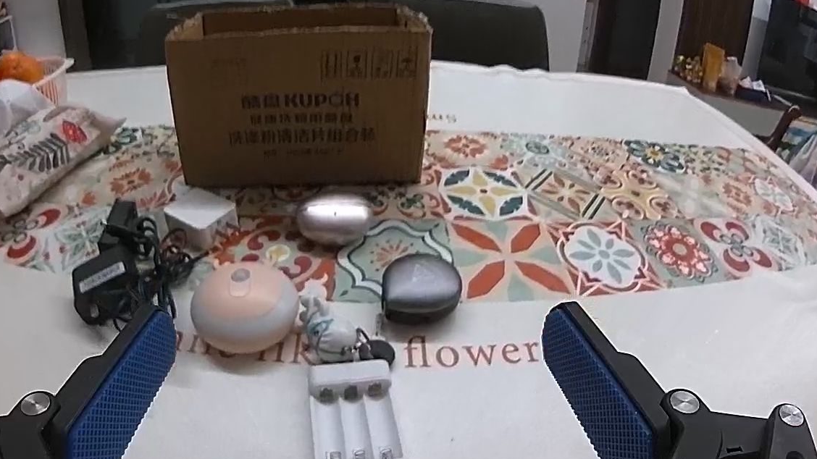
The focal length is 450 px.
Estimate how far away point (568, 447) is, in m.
0.194
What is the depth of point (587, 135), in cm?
54.0
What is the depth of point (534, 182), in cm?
43.6
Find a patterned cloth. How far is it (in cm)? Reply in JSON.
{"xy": [529, 215], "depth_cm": 38.7}
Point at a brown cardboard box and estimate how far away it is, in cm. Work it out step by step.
Pixel: (279, 94)
Opposite edges: (172, 98), (427, 92)
Span in the image = √((427 − 172)² + (98 − 92)²) = 255 px
True span ≈ 22.3 cm
Distance = focal length × true span / span in the image = 450 × 22.3 / 255 = 39.4 cm
